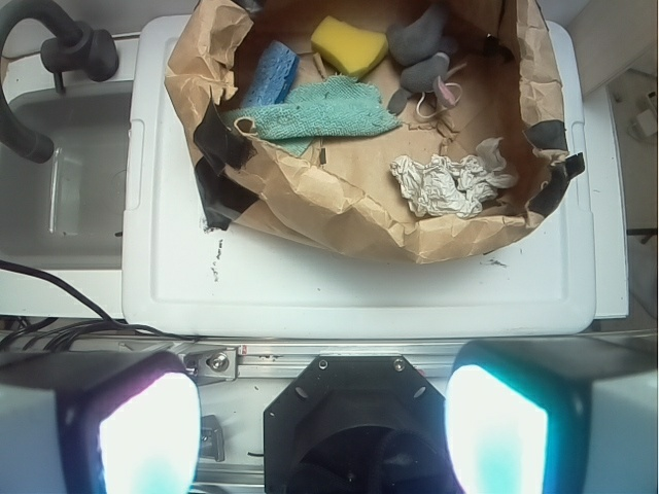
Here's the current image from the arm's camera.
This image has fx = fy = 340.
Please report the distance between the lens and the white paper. I'd estimate 254 millimeters.
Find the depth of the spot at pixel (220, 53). It's roughly 210 millimeters from the lens.
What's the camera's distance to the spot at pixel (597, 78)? Roughly 276 millimeters from the viewpoint.
